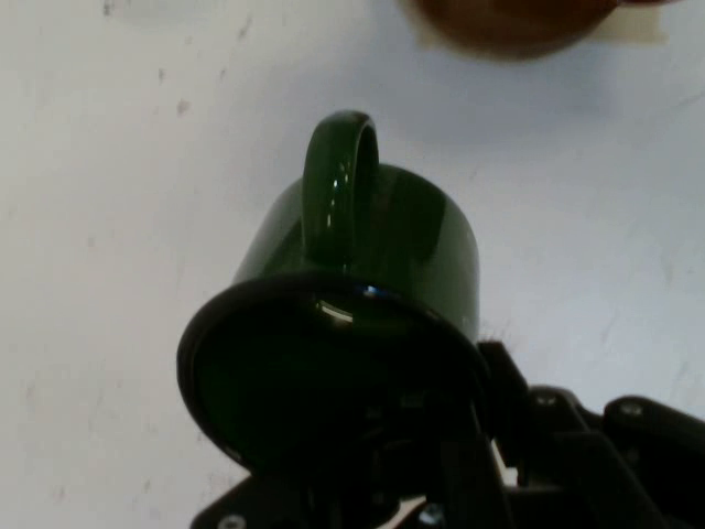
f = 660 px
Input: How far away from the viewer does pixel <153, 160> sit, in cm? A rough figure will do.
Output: 42cm.
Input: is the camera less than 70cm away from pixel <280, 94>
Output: Yes.
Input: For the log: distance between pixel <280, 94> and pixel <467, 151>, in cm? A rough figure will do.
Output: 12cm.
